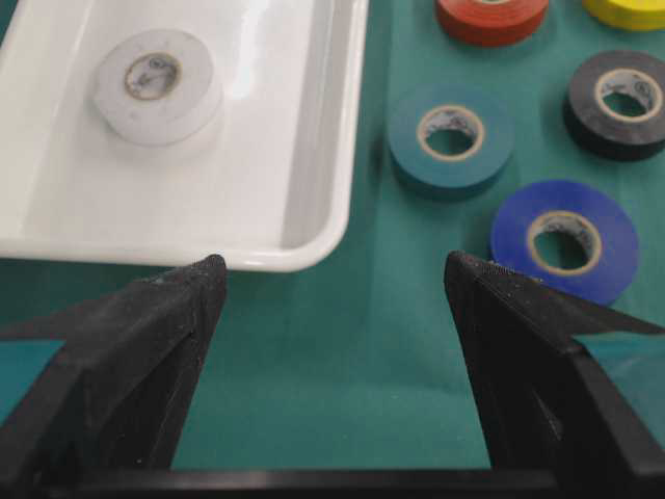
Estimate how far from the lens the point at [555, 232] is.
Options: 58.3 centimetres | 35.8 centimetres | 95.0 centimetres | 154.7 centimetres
35.8 centimetres
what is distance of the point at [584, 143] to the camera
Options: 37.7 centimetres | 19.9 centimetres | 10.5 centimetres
37.7 centimetres
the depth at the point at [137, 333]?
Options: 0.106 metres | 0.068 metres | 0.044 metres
0.106 metres
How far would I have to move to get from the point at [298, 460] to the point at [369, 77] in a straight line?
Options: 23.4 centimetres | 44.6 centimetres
23.4 centimetres
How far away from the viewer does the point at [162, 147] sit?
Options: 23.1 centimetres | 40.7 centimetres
40.7 centimetres
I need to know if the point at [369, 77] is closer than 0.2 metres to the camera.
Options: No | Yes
No
